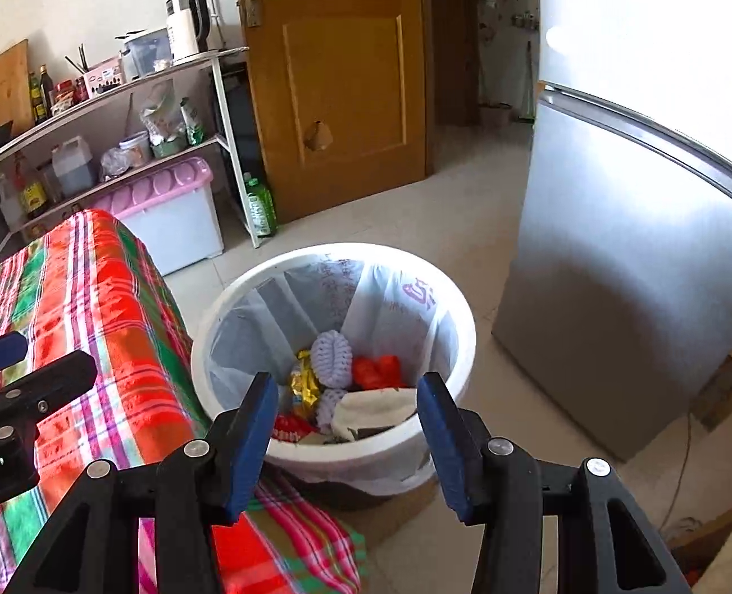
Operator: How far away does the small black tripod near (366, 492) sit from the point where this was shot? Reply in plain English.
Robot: No small black tripod in view, so I can't say.
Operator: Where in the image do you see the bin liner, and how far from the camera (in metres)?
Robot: (386, 300), 0.38 m
